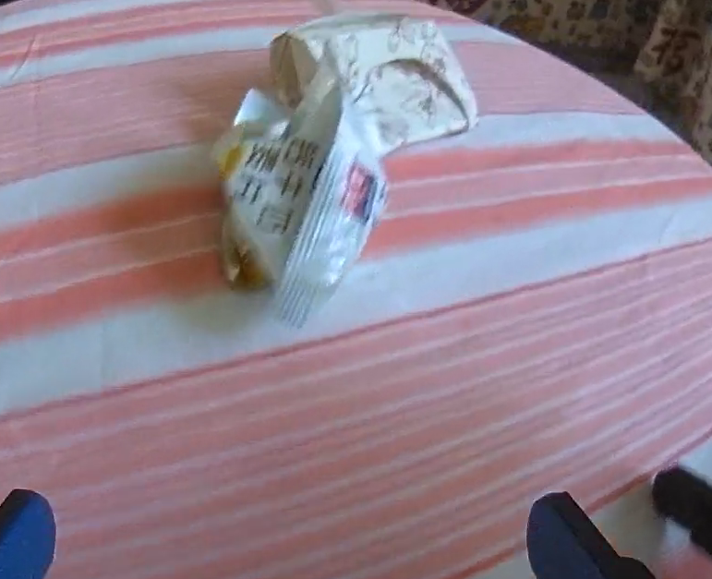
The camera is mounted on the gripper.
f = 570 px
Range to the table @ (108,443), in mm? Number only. 138
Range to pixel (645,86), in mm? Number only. 868
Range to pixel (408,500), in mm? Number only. 145
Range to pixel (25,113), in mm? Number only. 225
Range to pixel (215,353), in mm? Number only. 163
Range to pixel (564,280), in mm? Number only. 212
